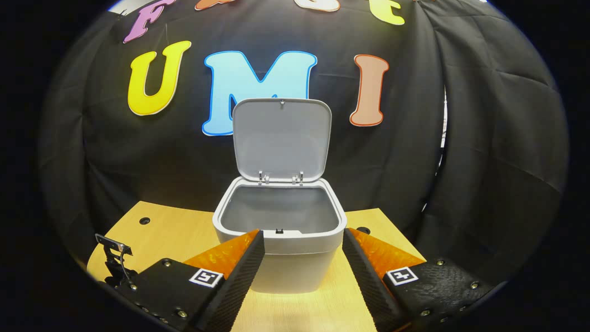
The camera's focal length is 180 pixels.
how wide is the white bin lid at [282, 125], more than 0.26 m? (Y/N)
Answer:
N
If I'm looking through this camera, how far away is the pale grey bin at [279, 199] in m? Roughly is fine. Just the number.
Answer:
0.39
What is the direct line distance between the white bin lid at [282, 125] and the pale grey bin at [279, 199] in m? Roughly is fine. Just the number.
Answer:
0.19
